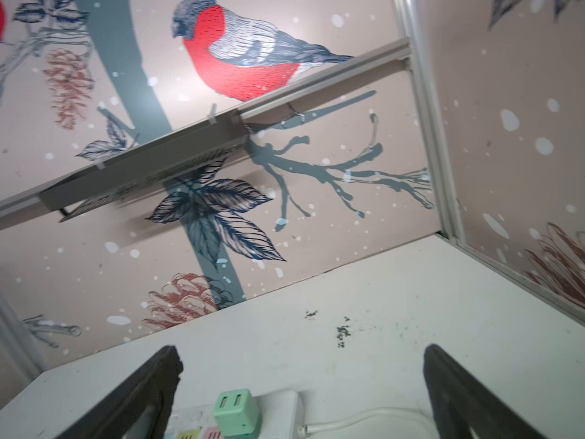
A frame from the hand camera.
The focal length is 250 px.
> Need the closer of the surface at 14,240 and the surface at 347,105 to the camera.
the surface at 347,105
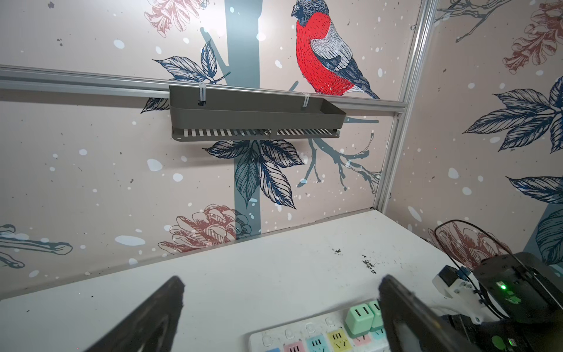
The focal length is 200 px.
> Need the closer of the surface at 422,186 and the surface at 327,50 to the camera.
the surface at 327,50
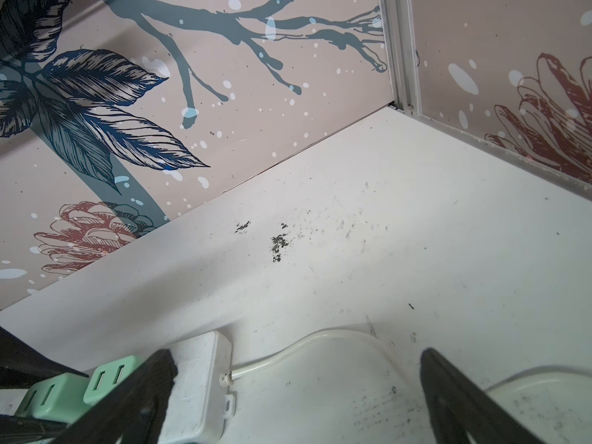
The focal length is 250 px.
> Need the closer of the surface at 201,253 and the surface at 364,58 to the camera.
the surface at 201,253
